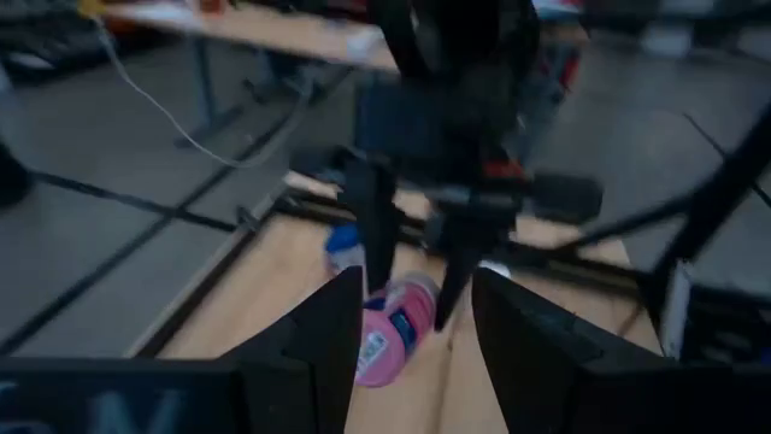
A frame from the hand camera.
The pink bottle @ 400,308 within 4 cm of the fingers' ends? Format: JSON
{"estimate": false}

